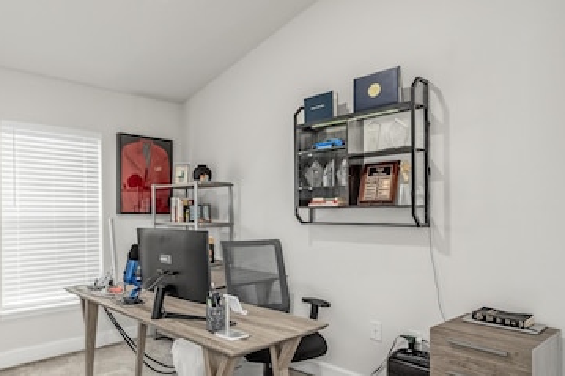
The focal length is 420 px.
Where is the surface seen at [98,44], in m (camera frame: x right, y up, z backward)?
(-1.47, 1.14, -3.17)

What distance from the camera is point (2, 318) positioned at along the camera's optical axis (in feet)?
9.82

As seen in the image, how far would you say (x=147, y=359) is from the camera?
343 centimetres

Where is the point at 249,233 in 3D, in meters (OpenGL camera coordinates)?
(-0.33, -0.41, -3.81)

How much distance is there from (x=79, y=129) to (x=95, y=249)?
1136mm

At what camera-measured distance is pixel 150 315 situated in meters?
2.07

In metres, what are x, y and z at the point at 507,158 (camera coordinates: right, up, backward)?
(1.18, 0.15, -2.64)

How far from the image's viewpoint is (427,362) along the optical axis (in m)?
2.61

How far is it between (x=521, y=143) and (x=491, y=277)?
747 mm

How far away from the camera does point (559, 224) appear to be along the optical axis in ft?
8.16

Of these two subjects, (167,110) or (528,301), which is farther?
(167,110)

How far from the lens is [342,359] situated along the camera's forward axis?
3.19 m

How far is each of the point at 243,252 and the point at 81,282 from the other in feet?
5.97

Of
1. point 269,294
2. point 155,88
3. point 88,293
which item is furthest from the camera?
point 155,88

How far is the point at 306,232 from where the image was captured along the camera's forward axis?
344cm

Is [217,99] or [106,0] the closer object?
[106,0]

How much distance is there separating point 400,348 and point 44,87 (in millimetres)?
3430

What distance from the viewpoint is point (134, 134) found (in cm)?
408

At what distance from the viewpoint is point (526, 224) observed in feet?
8.45

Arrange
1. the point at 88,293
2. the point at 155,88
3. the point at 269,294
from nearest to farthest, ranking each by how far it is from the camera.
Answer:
the point at 88,293, the point at 269,294, the point at 155,88

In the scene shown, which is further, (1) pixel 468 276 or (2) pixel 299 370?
(2) pixel 299 370

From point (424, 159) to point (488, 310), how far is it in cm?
94

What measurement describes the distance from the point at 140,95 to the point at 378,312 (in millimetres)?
2964
